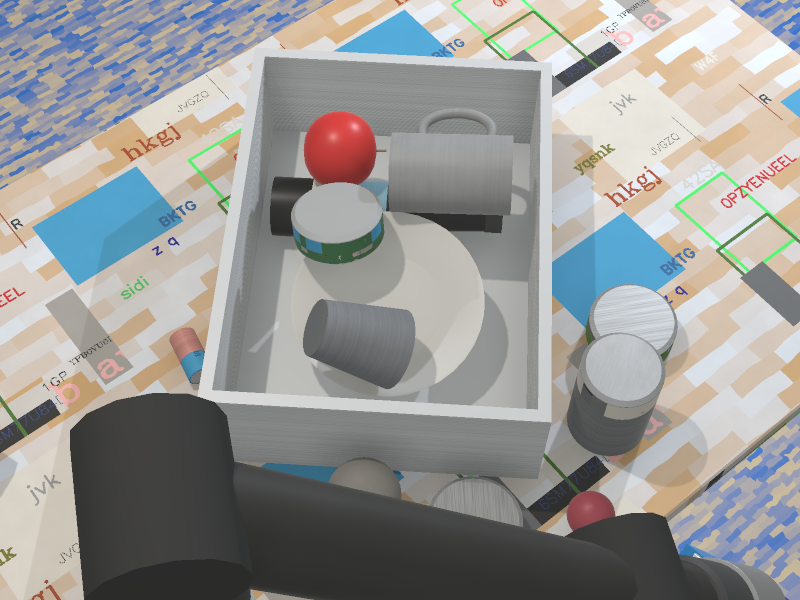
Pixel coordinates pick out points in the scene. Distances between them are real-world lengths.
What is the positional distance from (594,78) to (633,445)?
45.6cm

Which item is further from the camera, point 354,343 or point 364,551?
point 354,343

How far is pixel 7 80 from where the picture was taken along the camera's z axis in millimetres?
2594

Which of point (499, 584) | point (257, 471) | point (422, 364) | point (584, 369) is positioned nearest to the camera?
point (257, 471)

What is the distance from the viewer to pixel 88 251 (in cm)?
129.2

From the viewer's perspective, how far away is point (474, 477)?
1128 mm

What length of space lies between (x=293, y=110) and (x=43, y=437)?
427 millimetres

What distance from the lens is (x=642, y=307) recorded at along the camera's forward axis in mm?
1219

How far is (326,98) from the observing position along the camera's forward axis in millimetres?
1320

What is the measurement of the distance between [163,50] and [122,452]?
226.9 cm

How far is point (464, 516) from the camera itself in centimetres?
58.1

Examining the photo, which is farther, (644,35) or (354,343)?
(644,35)

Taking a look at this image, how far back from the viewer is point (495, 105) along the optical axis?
1.312 meters

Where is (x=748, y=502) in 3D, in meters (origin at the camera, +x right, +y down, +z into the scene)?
(0.585, 0.340, 2.120)

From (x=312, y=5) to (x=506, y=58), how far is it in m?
1.361

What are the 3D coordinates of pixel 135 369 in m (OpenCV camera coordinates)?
(-0.256, 0.067, 1.221)

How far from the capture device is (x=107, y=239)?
1299mm
